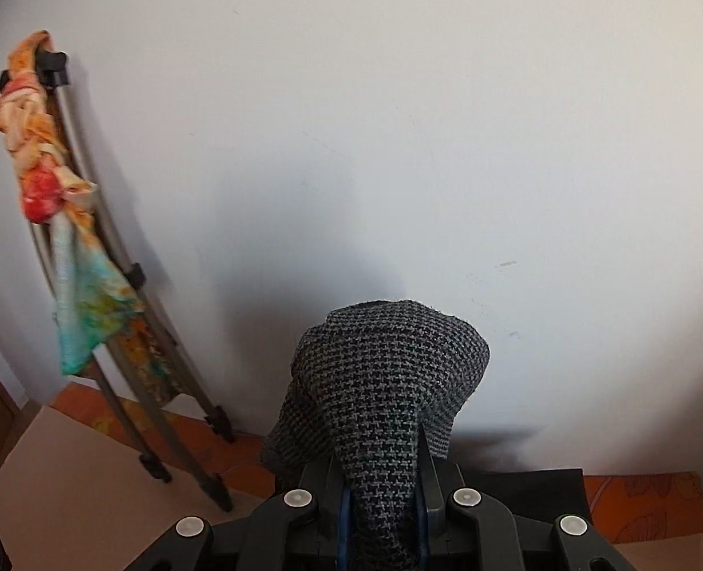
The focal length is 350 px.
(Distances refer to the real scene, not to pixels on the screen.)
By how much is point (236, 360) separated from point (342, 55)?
24.6 centimetres

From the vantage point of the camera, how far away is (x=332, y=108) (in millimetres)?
157

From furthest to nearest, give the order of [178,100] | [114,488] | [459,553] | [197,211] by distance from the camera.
[114,488], [197,211], [178,100], [459,553]

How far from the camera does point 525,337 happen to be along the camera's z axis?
180mm

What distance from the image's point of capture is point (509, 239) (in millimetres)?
160

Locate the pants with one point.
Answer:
(387, 376)

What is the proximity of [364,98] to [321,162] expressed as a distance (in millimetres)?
40

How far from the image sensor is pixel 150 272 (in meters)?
0.26

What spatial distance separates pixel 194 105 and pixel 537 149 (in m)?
0.18

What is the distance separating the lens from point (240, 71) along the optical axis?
15.9 centimetres

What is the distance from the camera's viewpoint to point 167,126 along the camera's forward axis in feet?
0.61

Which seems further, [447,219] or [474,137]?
[447,219]

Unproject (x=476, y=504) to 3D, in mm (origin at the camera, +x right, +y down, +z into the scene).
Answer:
(27, 48, 63)

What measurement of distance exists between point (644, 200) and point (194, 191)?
251 millimetres

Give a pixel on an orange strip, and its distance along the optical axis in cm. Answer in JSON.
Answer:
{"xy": [645, 502], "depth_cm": 22.1}

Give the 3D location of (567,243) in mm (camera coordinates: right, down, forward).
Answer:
(104, -24, 149)

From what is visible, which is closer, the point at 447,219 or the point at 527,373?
the point at 447,219

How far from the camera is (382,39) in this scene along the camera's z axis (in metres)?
0.13

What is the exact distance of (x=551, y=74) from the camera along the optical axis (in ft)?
0.38
